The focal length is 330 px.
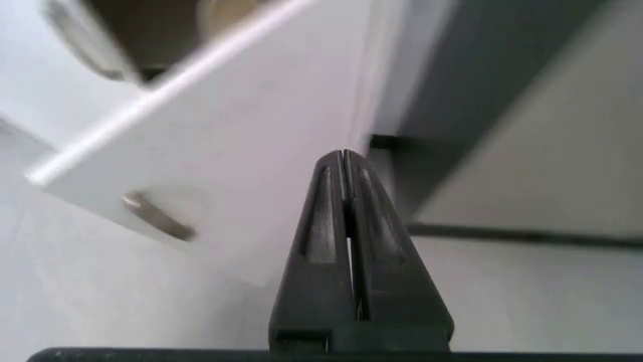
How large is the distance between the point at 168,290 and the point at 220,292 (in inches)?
6.15

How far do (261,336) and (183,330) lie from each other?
0.743 ft

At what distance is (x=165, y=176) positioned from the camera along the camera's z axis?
309mm

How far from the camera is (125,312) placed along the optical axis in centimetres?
95.3

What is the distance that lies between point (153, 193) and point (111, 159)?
0.242ft

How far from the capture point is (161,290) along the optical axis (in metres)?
0.964

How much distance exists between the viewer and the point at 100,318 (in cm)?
95.2

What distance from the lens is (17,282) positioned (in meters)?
0.994

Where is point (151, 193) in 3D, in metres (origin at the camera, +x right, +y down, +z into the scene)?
(-0.161, 0.013, 0.316)

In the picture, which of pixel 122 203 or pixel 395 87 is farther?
pixel 395 87

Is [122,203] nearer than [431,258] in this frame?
Yes

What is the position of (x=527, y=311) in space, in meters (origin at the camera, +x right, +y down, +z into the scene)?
(0.579, 0.364, 0.902)

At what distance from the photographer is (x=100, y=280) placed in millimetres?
980

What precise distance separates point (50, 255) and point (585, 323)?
1562 millimetres

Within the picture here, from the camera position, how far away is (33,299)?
977mm

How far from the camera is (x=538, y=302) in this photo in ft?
2.981
